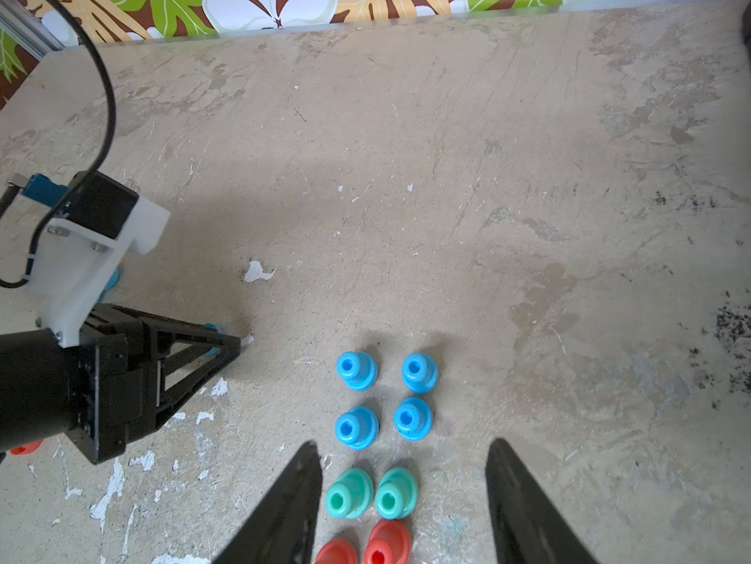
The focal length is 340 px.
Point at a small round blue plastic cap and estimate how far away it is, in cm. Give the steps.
Location: (414, 414)
Endpoints: (400, 433), (428, 405)
Size in pixels = sqrt((428 - 400)^2 + (433 - 405)^2) = 40 px
Physical size ≈ 2.7 cm
Depth = focal length * physical size / size in pixels = 340 * 2.7 / 40 = 23.0 cm
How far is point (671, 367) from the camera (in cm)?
22.4
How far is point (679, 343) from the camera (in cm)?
22.8
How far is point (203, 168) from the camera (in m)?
0.388
